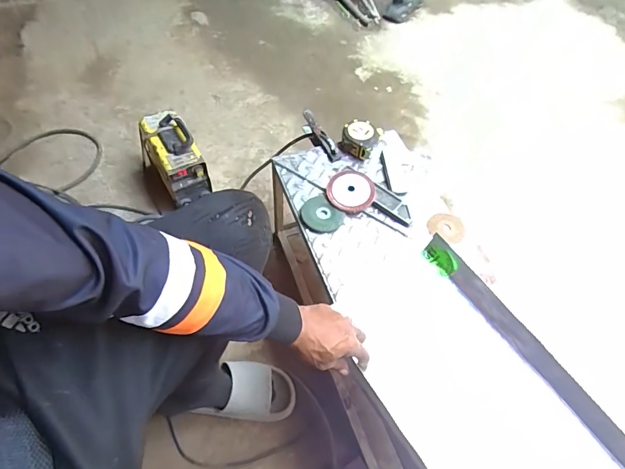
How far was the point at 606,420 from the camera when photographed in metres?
0.591

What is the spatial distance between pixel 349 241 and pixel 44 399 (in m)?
0.522

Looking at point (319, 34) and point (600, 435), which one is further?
point (319, 34)

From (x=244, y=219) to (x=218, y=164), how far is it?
0.817 meters

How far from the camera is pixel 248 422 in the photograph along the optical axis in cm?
85.6

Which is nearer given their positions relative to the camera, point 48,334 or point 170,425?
point 48,334

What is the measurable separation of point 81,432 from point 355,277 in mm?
472

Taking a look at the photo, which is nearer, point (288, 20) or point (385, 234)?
point (385, 234)

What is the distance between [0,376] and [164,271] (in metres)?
0.189

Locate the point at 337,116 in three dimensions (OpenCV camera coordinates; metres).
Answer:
(0.092, -0.433, 1.454)

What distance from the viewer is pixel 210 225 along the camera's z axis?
468mm

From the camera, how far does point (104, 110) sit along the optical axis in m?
1.287

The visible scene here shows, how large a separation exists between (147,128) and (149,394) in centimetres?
82.9

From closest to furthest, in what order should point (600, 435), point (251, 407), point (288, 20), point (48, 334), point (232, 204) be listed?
point (48, 334), point (232, 204), point (600, 435), point (251, 407), point (288, 20)

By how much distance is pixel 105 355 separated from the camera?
1.234 feet

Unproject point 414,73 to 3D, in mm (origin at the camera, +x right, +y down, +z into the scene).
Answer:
(403, -636, 1558)

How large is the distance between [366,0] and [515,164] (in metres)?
1.084

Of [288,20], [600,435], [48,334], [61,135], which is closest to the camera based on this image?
[48,334]

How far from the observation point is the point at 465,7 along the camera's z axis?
6.235 ft

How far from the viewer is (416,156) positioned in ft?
3.006

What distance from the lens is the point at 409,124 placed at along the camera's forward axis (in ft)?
4.559

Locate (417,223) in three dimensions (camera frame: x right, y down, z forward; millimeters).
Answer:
(212, -23, 794)

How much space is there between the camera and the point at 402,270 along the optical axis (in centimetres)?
73.1
